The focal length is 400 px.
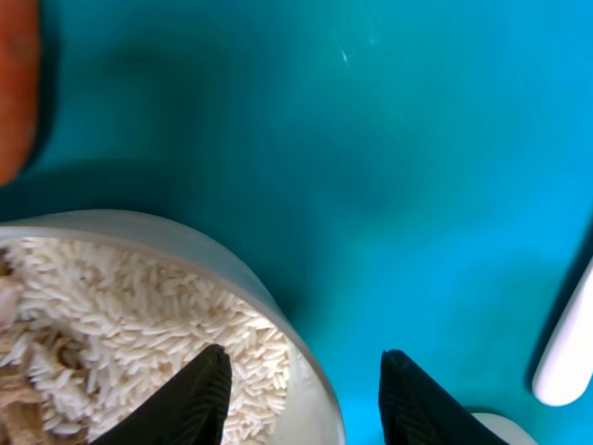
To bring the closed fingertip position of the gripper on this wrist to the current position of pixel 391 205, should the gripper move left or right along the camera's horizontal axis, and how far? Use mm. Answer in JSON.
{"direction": "right", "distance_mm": 28}

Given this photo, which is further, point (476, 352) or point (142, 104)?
point (476, 352)

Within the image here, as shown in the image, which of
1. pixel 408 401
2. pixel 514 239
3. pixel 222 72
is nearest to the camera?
pixel 408 401

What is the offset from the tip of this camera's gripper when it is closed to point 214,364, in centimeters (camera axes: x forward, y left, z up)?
(-1.2, 1.8, 0.5)

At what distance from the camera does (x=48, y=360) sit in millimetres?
97

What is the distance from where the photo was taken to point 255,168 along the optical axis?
0.114m

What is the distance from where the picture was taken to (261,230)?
120 mm

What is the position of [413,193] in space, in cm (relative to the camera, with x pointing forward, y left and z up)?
(12.2, -3.6, 0.9)

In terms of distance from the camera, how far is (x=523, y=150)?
0.121 meters

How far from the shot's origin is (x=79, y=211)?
10.6 cm

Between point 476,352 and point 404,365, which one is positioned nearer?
point 404,365

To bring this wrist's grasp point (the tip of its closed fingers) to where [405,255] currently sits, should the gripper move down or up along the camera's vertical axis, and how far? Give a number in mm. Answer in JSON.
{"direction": "up", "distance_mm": 24}

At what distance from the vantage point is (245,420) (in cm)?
11.8

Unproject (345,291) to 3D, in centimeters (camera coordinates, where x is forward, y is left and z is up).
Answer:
(13.0, -1.6, -2.2)

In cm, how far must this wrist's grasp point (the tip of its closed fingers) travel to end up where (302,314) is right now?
3.7

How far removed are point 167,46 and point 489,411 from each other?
6.71 inches

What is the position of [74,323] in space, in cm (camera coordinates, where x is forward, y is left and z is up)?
(10.0, 5.5, -2.5)

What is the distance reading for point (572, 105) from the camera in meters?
0.117

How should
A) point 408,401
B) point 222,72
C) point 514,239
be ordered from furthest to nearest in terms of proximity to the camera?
point 514,239, point 222,72, point 408,401

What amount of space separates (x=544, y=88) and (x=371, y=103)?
0.052 metres

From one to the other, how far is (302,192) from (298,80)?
0.101 feet

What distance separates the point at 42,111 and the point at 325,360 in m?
0.112

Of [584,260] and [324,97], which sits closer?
[324,97]

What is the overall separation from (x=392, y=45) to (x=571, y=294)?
0.110 meters

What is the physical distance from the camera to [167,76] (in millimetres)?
103

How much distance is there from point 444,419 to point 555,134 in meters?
0.100

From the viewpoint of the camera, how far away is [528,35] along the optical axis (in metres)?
0.109
